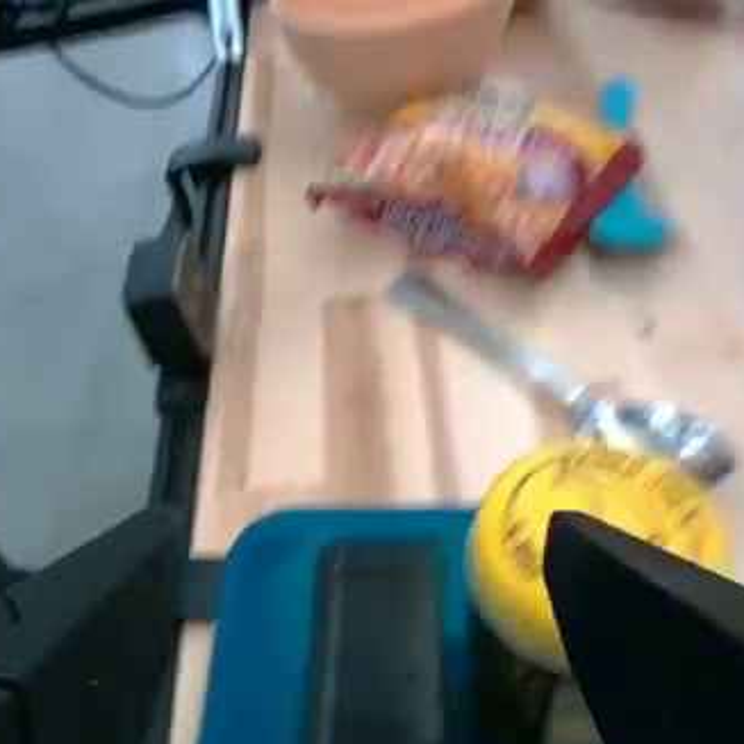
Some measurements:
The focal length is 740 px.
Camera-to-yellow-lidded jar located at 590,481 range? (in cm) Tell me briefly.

Roughly 15.4 centimetres.

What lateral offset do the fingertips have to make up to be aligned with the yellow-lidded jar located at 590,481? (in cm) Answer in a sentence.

My estimate is 5.0 centimetres right.

